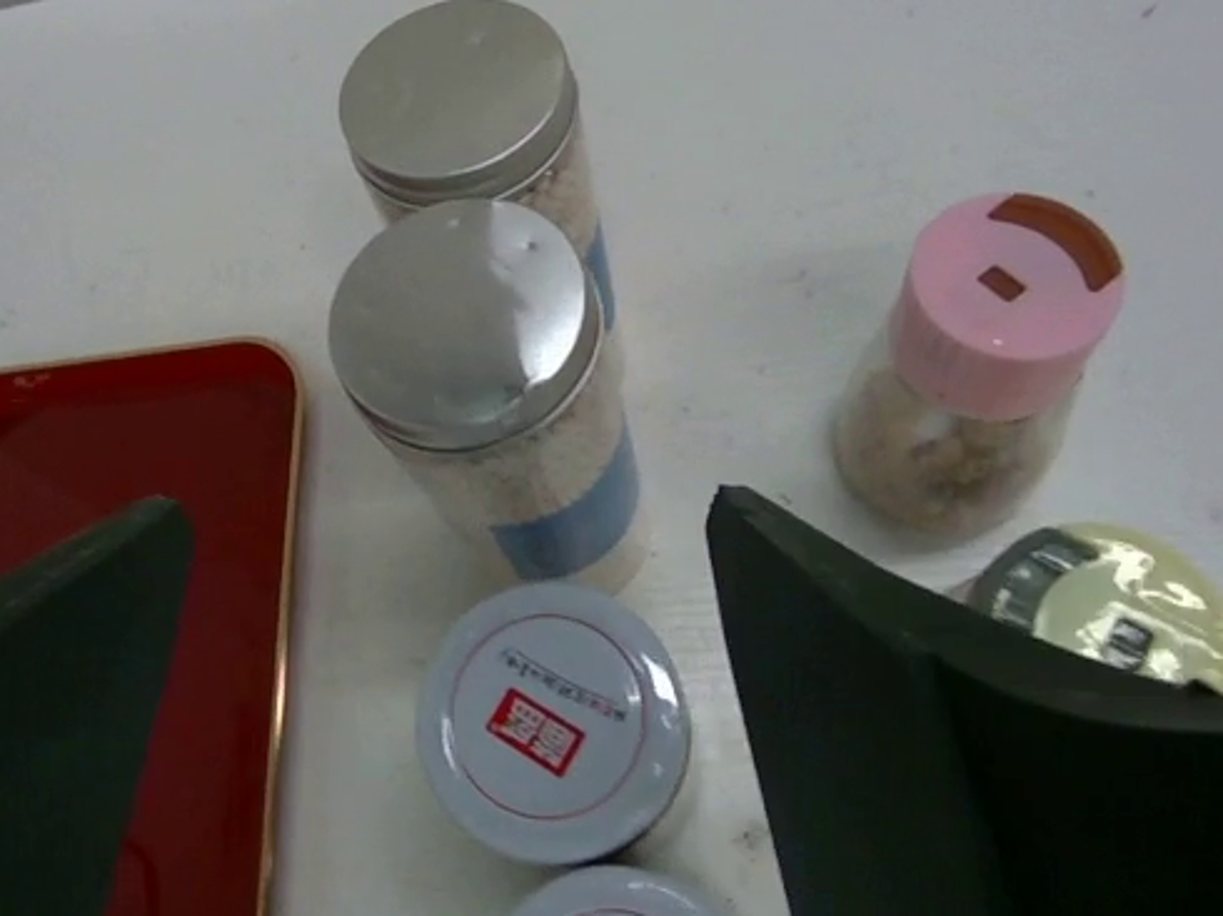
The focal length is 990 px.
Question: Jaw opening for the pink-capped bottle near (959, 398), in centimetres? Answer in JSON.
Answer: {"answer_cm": 5}

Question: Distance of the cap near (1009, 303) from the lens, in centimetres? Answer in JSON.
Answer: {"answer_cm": 23}

